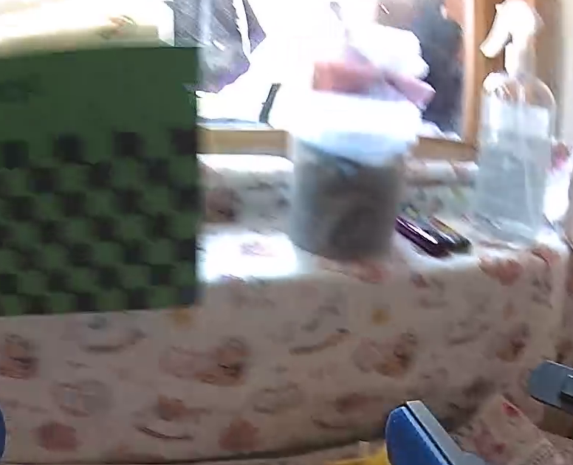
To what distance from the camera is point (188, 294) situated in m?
0.225

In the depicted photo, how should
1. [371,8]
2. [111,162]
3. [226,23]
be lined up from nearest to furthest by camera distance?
1. [111,162]
2. [226,23]
3. [371,8]

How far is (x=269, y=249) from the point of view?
0.306 metres

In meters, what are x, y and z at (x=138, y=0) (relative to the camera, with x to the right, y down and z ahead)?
(-0.070, -0.122, 0.203)

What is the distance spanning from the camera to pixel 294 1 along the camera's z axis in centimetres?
75.1

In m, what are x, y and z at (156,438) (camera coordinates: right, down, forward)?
(-0.086, 0.143, 0.282)

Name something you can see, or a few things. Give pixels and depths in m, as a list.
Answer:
- spray bottle [512,155]: 0.359 m
- green checkered box [40,192]: 0.182 m
- dark jar [346,199]: 0.290 m

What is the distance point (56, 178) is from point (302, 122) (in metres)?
0.161

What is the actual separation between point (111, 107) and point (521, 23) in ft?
1.114

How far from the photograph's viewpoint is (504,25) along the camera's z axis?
34.0 centimetres

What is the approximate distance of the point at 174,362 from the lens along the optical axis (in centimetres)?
26.2

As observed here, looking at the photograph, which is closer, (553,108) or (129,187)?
(129,187)

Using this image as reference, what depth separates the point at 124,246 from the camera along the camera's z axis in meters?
0.205

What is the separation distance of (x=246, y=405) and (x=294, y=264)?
3.97 inches

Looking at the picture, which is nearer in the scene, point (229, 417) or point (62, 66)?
point (62, 66)

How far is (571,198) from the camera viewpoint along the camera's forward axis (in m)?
0.359

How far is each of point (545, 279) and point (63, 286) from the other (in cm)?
36.3

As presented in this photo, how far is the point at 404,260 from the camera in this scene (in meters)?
0.311
